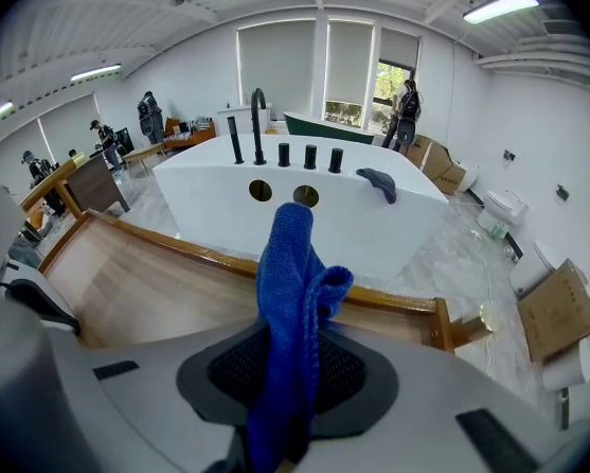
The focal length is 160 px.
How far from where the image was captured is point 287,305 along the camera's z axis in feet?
0.290

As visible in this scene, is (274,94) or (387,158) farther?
(274,94)

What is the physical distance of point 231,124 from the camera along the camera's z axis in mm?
529

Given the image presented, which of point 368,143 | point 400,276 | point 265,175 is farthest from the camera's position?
point 368,143

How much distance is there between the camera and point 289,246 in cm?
10.3

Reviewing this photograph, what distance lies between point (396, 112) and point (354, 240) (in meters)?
2.691

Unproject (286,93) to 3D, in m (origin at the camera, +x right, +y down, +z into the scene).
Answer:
(-0.149, -2.831, 2.605)

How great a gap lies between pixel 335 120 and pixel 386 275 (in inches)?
130.42

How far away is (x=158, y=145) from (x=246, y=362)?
3.541m

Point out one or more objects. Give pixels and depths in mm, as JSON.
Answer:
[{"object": "cloth", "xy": [287, 310], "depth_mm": 87}]

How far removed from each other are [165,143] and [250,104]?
2202mm

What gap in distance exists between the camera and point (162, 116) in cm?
284.9

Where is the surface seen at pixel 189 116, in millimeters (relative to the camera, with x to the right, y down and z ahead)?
(-2478, -2883, 2886)

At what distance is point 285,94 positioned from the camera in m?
2.622

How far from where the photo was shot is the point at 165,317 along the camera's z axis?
108 millimetres

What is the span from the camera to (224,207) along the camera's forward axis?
790 mm

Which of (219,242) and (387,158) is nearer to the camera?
(387,158)

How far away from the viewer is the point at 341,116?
9.191ft
